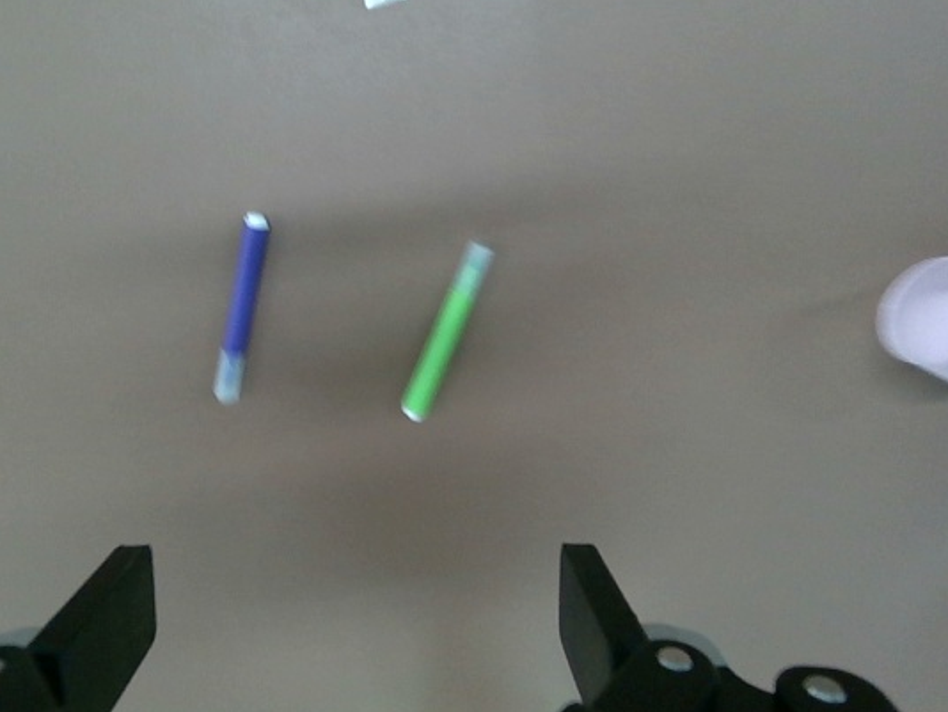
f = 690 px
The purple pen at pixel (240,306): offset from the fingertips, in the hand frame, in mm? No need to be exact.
Left: 98 mm; up: 32 mm; forward: 302 mm
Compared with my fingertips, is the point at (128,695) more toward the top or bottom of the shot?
Bottom
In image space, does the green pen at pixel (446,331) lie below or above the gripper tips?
Above
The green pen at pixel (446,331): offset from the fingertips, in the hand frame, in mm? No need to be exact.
Right: 40 mm; up: 15 mm; forward: 307 mm
